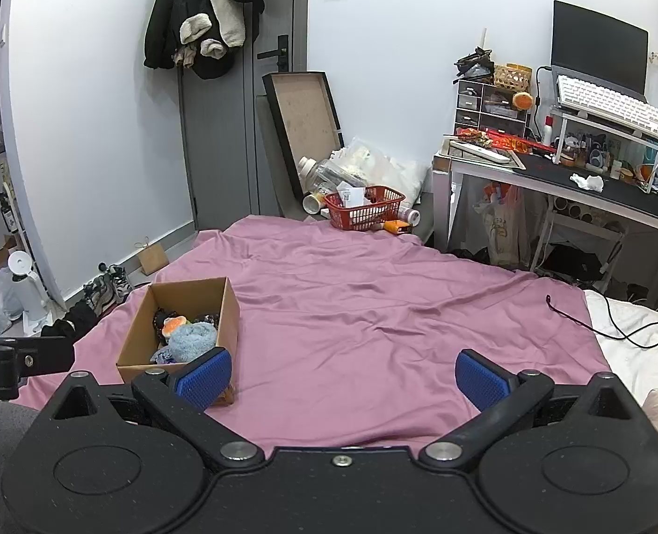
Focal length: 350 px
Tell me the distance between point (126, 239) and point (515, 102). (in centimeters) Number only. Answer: 172.9
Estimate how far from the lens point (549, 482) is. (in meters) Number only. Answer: 0.041
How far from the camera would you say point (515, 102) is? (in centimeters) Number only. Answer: 81.0
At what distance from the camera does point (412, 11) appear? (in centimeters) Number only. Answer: 93.2
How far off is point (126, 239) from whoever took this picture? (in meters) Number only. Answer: 1.534
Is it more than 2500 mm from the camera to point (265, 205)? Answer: No
